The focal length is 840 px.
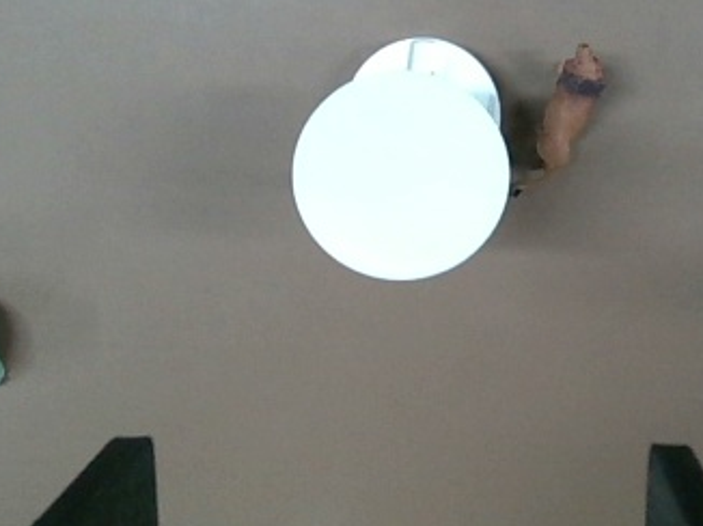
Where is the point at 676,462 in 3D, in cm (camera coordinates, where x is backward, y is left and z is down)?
(-13.8, -5.4, 3.3)

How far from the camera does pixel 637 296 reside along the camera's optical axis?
2.166ft

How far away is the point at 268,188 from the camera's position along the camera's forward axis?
683 mm

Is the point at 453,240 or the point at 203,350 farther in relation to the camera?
the point at 203,350

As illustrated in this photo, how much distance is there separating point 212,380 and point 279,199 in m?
0.167

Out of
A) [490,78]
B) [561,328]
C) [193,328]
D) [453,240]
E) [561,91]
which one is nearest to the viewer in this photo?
[453,240]

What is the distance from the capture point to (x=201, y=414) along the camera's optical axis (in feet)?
2.437

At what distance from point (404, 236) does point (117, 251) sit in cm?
34.9

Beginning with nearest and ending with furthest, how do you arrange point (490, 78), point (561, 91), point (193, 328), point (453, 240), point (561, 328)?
point (453, 240), point (561, 91), point (490, 78), point (561, 328), point (193, 328)

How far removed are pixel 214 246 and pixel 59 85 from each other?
7.00 inches

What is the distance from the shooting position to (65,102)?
69.0 cm

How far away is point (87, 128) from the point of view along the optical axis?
693 millimetres

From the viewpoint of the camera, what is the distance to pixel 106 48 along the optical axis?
0.674m

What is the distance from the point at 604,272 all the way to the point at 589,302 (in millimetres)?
28

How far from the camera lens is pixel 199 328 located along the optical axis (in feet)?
2.372

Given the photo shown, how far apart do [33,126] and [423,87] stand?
39.0 centimetres

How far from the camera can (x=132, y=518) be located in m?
0.152

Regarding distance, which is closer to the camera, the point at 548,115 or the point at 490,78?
the point at 548,115

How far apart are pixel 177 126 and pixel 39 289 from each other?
18.5cm

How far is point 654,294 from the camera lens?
0.658 m

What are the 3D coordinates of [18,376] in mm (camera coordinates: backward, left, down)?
(-758, 279, 93)

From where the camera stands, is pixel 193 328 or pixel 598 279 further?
pixel 193 328

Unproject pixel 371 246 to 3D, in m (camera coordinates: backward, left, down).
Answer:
(-0.445, -0.012, -0.009)
